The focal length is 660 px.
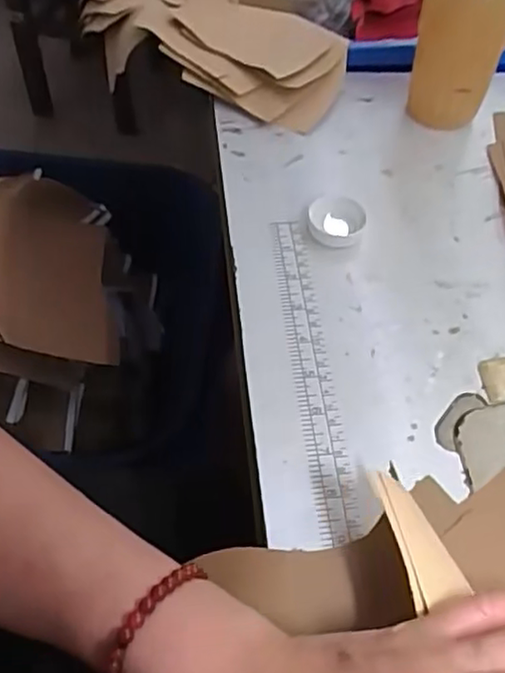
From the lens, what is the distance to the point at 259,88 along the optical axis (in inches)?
20.72

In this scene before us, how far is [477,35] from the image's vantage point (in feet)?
1.551

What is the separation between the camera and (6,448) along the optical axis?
0.280 meters

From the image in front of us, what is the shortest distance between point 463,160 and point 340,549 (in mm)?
331

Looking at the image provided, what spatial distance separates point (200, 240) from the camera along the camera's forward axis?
910 millimetres

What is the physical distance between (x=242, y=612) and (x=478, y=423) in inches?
7.56

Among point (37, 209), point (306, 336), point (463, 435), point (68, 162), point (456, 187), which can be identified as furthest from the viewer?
point (68, 162)

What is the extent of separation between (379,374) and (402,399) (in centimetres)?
2.1

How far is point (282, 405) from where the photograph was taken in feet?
1.223

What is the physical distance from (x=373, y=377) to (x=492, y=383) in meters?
0.071

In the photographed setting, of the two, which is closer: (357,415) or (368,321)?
(357,415)

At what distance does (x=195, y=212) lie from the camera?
893 millimetres

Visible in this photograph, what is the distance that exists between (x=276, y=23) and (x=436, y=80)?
0.491ft

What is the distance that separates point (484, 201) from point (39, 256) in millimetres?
548

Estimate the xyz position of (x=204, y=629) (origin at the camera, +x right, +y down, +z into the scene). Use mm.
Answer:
(-17, 105, 229)

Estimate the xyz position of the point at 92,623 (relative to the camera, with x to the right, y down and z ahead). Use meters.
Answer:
(-0.056, 0.101, 0.226)

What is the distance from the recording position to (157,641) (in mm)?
222

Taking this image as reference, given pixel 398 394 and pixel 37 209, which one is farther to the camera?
pixel 37 209

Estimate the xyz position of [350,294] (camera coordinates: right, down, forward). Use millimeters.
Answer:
(63, -26, 419)

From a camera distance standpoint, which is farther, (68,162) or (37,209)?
(68,162)

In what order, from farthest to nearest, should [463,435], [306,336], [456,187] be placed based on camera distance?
[456,187]
[306,336]
[463,435]

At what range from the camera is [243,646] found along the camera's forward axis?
22.3 centimetres

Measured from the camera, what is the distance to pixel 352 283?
42.3cm
